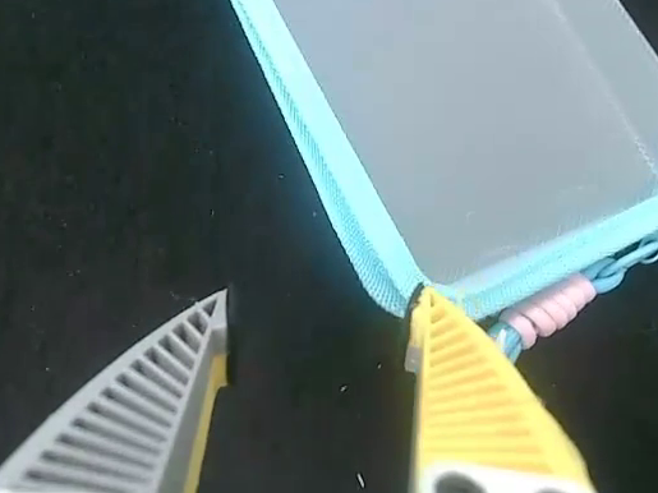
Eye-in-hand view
Camera-wise, the spot at (345, 44) or the spot at (366, 485), which is closer?
the spot at (366, 485)
Camera-wise, the spot at (446, 483) or the spot at (1, 28), which is closer?
the spot at (446, 483)
Say whether the spot at (160, 142) is located less than 50 cm from the camera that shot this. Yes or no?
yes
I want to know how far the spot at (419, 208) is from the camera.
around 21.5 cm
How far away does the spot at (309, 319) sit from the point where this was shot?
around 20.4 cm
